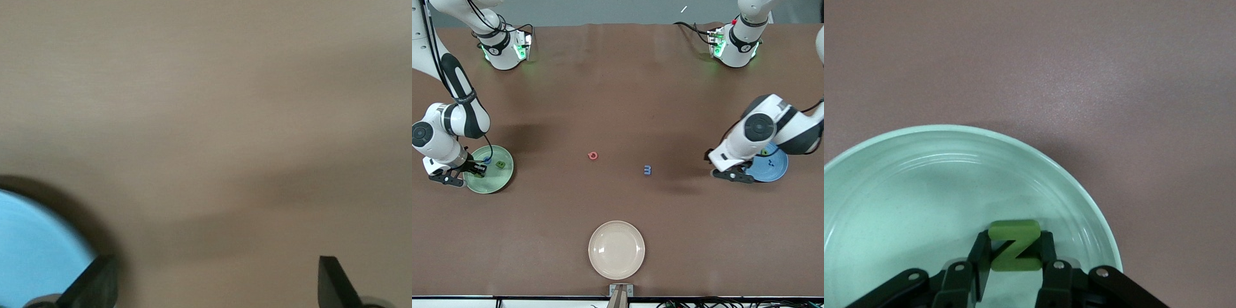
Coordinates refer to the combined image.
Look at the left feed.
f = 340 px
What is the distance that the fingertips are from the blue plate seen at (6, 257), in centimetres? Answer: 21.1
